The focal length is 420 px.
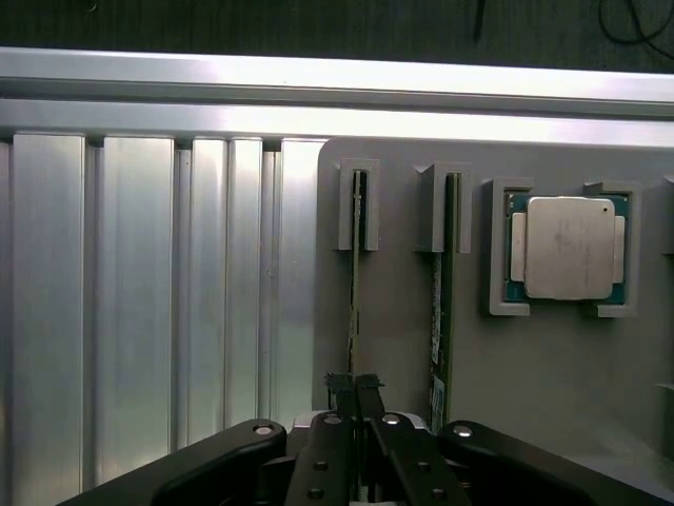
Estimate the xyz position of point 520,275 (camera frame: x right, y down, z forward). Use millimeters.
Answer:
(77, 7, 173)

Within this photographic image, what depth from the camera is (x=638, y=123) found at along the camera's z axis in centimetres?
19.6

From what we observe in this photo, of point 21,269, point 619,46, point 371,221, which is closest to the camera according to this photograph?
point 371,221

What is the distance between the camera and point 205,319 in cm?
18.9

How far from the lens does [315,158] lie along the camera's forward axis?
0.187 meters

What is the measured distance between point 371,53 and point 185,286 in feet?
3.280

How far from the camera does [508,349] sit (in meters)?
0.185

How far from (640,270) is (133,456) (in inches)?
9.74

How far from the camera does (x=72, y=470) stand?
18.6 centimetres

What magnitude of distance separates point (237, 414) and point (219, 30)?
1057mm

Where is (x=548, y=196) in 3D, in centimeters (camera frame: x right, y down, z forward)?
(9.3, -2.7, 18.1)

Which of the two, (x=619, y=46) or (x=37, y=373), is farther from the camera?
(x=619, y=46)

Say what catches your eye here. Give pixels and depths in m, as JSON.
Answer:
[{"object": "slotted grey holder", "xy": [498, 271], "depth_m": 0.174}, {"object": "ram", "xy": [355, 264], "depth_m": 0.160}, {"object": "square silver processor", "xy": [570, 248], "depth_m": 0.172}]

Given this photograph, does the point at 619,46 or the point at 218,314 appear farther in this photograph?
the point at 619,46

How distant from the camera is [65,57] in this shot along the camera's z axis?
182mm

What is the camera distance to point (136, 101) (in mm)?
189

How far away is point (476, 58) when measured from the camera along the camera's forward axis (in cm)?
104.3
